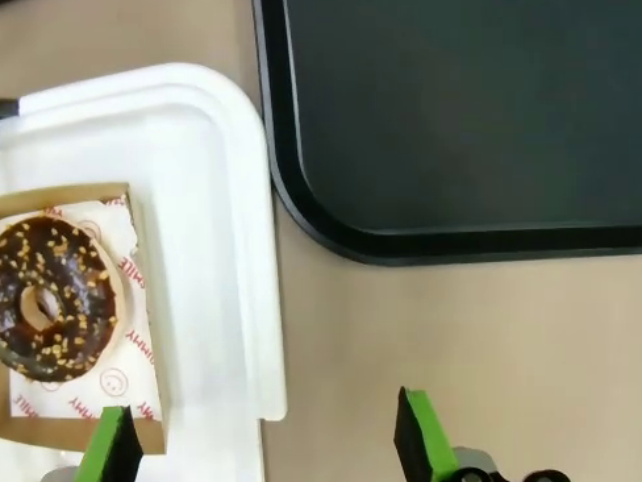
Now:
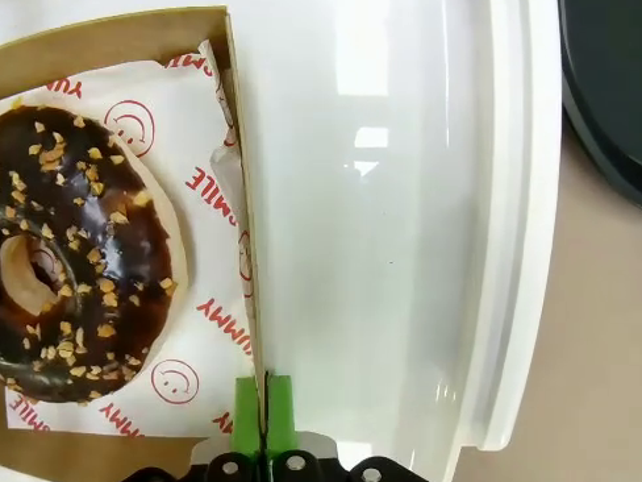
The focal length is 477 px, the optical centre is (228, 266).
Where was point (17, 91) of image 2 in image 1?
[2, 216]
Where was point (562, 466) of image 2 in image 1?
[366, 447]
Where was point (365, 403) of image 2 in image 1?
[202, 393]
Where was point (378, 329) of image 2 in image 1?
[201, 347]
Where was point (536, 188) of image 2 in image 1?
[260, 261]
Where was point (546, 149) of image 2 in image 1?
[264, 238]
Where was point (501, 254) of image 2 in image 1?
[249, 299]
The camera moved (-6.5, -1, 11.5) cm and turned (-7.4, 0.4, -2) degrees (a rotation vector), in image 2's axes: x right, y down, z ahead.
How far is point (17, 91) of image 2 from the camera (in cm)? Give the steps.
Match in image 1: (2, 216)
Lens distortion: too large to triangulate
Depth ≈ 13.8 cm
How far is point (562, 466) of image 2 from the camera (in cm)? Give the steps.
Match in image 1: (366, 447)
Lens distortion: too large to triangulate
Depth ≈ 15.3 cm
